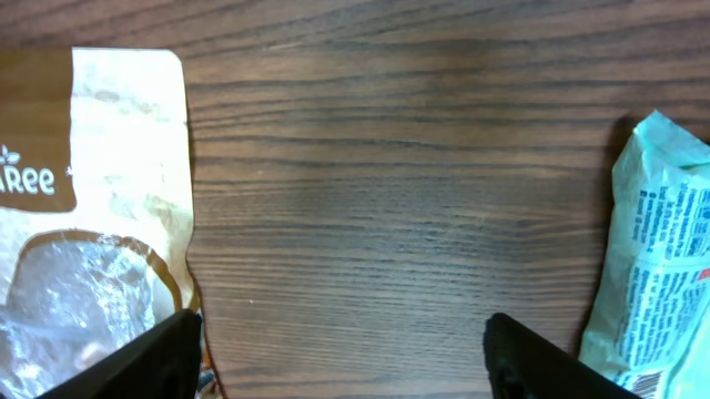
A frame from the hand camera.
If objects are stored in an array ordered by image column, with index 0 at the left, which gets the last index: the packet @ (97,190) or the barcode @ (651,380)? the barcode
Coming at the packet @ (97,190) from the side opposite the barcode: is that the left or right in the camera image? left
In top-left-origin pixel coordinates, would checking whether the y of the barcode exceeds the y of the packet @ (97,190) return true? yes
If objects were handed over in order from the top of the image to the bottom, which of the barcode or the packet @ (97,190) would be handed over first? the packet
